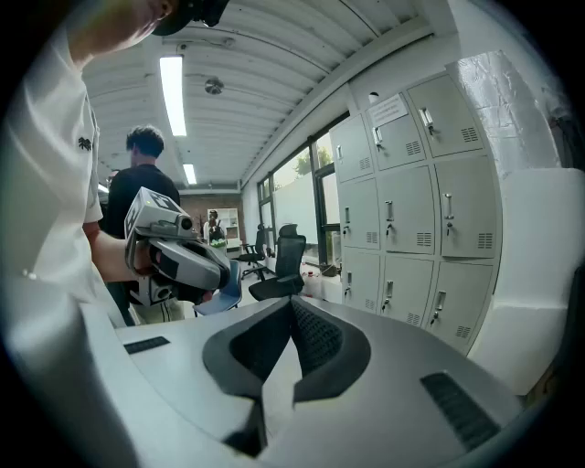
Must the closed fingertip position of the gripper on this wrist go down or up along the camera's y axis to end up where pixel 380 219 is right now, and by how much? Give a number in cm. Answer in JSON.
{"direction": "up", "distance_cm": 13.0}

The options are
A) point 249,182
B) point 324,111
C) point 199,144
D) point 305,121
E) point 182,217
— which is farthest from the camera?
point 249,182

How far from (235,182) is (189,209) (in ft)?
5.930

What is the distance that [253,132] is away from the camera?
2199 millimetres

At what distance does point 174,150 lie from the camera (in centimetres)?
187.1

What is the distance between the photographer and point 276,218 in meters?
3.497

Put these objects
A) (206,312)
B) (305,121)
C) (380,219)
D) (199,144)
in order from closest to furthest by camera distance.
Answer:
(380,219), (206,312), (305,121), (199,144)

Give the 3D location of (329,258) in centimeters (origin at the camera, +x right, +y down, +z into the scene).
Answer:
(61.6, 41.0, 220.1)

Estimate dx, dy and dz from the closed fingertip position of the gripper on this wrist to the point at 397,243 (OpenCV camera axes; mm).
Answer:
(575, 3, 534)

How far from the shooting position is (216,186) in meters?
4.204

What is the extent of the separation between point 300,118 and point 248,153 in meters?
1.656

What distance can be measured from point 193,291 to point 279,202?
328.8cm

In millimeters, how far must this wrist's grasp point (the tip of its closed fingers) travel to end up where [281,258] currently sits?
1718

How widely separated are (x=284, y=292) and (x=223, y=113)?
260.7cm

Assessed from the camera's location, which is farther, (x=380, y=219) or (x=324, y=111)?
(x=324, y=111)

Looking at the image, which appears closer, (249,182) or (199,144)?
(199,144)

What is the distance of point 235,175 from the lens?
4.060 m

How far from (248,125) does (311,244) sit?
7.887ft

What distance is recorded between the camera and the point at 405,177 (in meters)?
0.558

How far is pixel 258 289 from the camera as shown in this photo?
1.480 meters

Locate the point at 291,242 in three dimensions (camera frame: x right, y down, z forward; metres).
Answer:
(-0.011, 0.120, 1.740)

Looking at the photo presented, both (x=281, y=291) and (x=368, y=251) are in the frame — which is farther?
(x=281, y=291)

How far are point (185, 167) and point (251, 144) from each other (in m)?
1.484

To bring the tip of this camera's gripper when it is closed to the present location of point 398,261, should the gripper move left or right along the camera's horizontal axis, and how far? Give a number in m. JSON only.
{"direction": "right", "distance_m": 0.589}

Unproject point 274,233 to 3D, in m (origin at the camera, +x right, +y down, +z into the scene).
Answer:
(-0.450, 0.008, 3.570)

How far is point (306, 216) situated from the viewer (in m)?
2.514

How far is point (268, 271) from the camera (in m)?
3.472
